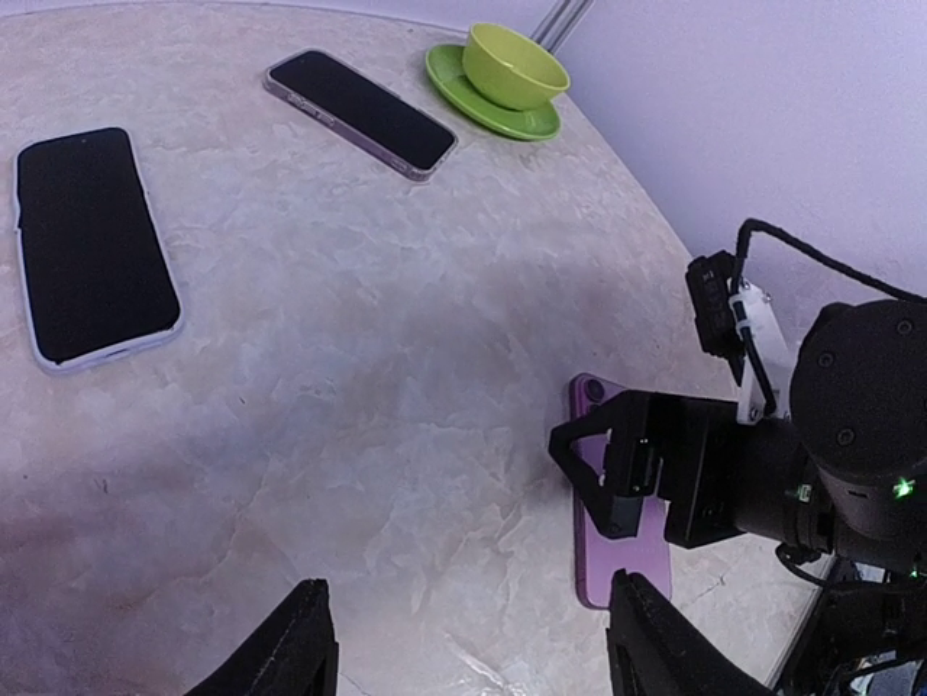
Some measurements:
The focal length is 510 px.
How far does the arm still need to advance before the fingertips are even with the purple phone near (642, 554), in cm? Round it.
13 centimeters.
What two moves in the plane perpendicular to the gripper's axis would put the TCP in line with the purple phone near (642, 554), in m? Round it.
Right 0.10 meters, down 0.14 meters.
